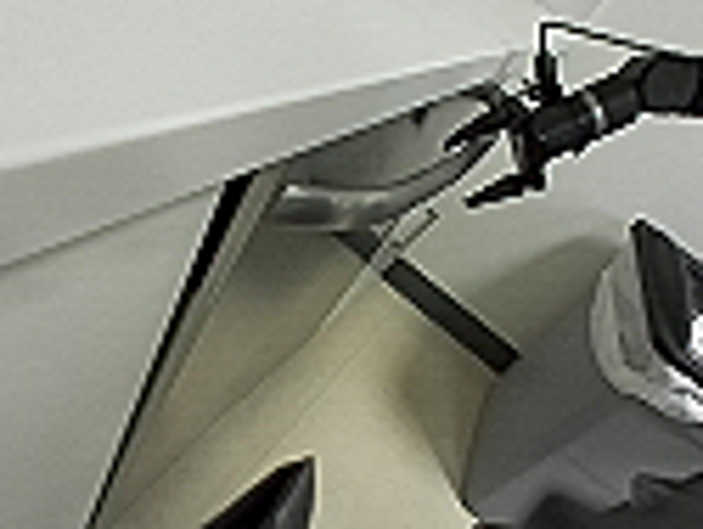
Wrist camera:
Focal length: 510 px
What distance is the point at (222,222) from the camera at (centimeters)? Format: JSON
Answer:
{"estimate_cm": 33.8}
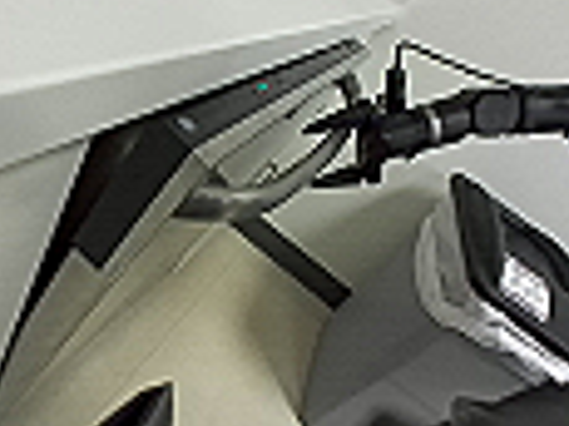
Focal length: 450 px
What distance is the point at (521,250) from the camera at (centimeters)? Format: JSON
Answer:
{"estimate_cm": 113.9}
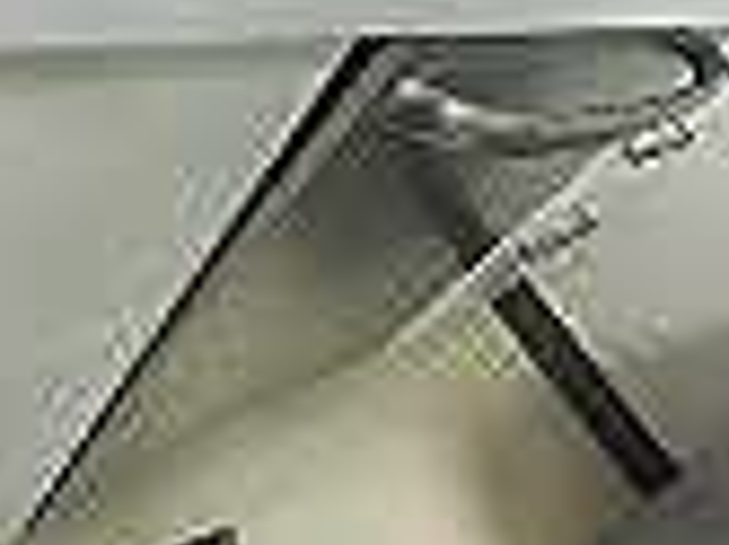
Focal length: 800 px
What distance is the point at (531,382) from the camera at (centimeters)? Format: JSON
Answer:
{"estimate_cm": 167.4}
